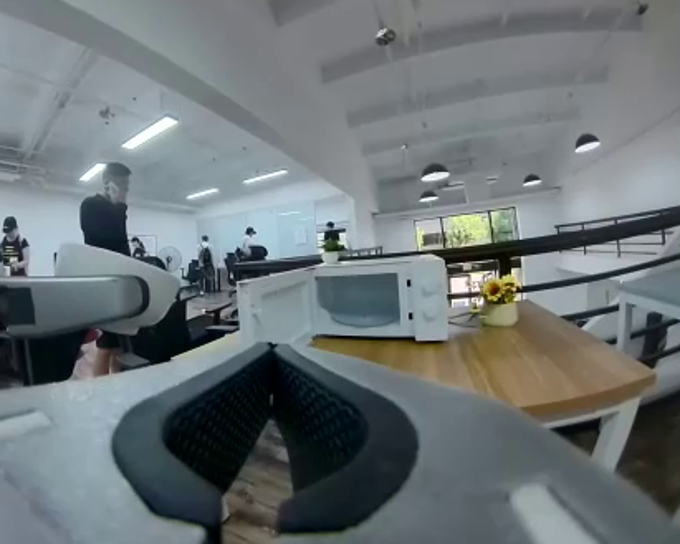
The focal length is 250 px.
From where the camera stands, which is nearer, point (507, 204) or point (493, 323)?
point (493, 323)

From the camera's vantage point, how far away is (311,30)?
2.233 m

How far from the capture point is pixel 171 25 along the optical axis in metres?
0.797

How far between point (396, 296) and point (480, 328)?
317 millimetres

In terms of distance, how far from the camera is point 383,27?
164.3 centimetres

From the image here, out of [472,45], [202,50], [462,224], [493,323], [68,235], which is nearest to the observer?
[493,323]

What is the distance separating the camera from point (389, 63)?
2898 millimetres

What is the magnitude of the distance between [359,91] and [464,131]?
9.047 ft

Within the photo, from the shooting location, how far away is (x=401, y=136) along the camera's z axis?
17.102ft

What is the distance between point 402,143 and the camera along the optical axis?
5402mm

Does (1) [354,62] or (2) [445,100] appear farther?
(2) [445,100]

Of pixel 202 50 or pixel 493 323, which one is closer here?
pixel 493 323

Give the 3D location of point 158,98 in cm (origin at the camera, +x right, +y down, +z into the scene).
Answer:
(-263.5, -256.0, 249.8)

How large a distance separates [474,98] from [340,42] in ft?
9.229

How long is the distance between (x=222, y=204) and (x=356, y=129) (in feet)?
12.301

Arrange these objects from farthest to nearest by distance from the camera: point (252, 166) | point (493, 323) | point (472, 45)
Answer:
point (252, 166)
point (472, 45)
point (493, 323)

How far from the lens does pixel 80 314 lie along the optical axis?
0.084 m

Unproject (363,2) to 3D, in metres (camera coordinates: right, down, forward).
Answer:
(0.472, -2.983, 1.911)

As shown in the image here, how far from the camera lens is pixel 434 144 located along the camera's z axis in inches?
218.83

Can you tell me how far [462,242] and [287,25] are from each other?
6085 mm

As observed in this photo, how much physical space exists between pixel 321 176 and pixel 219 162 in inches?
128.61

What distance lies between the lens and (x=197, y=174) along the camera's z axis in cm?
531.4

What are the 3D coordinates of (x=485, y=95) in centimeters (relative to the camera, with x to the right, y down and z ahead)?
(288.3, -305.6, 379.2)
